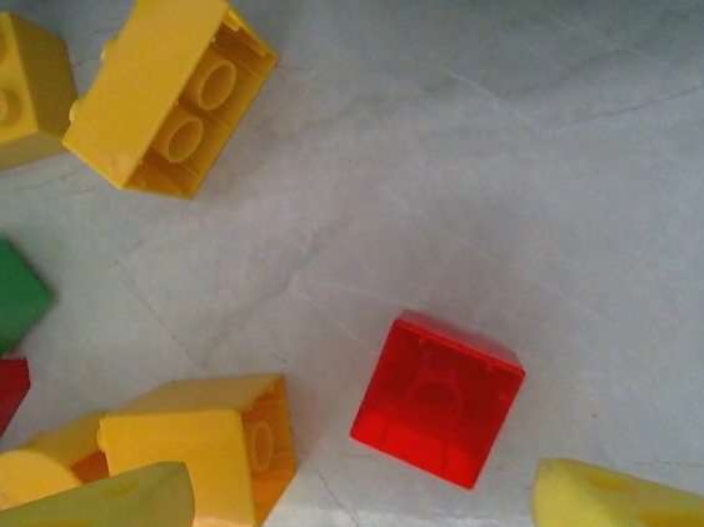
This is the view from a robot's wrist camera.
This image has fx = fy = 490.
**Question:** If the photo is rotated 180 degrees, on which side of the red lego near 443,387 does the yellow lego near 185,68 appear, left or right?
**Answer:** right

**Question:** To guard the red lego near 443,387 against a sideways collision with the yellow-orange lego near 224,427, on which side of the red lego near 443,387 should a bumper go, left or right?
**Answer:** left

